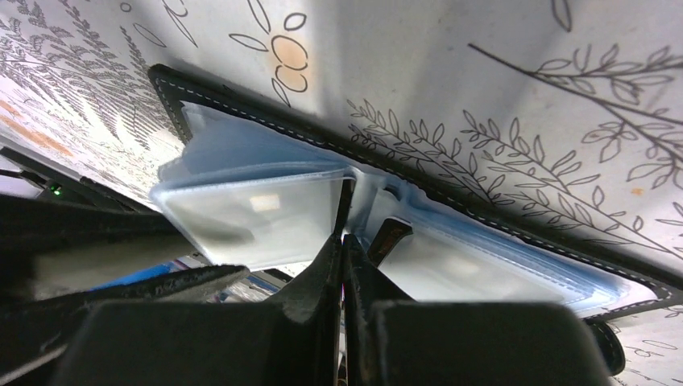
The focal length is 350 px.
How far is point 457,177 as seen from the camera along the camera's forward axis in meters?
0.091

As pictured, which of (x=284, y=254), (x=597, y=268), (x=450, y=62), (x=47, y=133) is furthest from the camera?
(x=47, y=133)

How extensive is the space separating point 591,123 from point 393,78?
0.124 feet

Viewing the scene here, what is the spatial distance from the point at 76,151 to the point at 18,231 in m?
0.205

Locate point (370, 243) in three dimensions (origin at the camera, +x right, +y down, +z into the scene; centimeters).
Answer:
(1.0, 1.7, 13.0)

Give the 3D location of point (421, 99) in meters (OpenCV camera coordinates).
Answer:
(0.016, -0.021, 0.074)

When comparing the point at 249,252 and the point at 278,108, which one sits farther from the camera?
the point at 249,252

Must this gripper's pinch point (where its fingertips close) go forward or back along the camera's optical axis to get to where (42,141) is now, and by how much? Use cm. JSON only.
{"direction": "forward", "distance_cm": 14.0}

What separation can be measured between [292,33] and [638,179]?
0.076m

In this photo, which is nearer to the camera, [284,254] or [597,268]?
[597,268]

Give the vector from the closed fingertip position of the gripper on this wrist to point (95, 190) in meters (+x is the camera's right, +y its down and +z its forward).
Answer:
(-0.265, -0.026, 0.218)

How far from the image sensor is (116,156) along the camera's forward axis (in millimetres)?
220

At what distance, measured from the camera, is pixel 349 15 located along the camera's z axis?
6.5 centimetres

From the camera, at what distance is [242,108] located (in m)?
0.101

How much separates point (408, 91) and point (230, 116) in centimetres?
5.7

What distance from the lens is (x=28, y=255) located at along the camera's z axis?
97mm

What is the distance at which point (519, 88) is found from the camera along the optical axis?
0.062 meters

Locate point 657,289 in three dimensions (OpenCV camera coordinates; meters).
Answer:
(0.080, 0.024, 0.089)

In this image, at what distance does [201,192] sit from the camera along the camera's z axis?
9.4 cm

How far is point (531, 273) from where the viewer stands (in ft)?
0.308

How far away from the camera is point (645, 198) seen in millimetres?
70

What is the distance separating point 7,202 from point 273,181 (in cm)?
7.2

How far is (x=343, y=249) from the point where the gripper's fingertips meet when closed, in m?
0.025

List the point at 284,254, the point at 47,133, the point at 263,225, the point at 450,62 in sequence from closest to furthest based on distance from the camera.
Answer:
the point at 450,62 < the point at 263,225 < the point at 284,254 < the point at 47,133

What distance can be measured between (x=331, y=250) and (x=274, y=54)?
67mm

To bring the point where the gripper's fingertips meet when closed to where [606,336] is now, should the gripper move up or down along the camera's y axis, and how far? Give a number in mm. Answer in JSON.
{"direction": "down", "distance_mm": 30}
